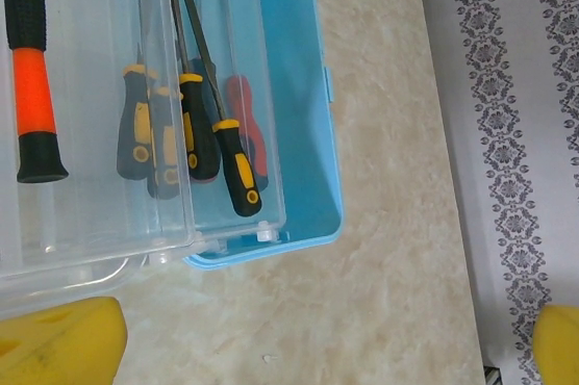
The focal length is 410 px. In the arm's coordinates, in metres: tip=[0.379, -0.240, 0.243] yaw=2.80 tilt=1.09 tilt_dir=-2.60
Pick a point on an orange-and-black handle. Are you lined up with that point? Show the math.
Orange-and-black handle: at (40, 167)
Going straight down, the gripper lands at: (29, 306)
Error right in the picture ≈ -0.037 m, ignoring height (the point only appears right of the landing spot because of the viewpoint)
Error up in the picture ≈ 0.050 m
Picture right, in the arm's axes = (cos(yaw), sin(yaw)) = (cos(2.80), sin(2.80)) = (-0.942, 0.335)
Picture up, in the arm's axes = (-sin(yaw), cos(yaw)) = (-0.335, -0.942)
Move = error right × picture right + error up × picture up = -0.037 × (-0.942, 0.335) + 0.050 × (-0.335, -0.942) = (0.018, -0.059) m
Goal = tip + move = (0.379, -0.240) + (0.018, -0.059) = (0.397, -0.299) m
Length of the move = √(0.018² + (-0.059)²) = 0.062 m
Lined up (within 0.02 m)? 0.062 ≥ 0.02, so no
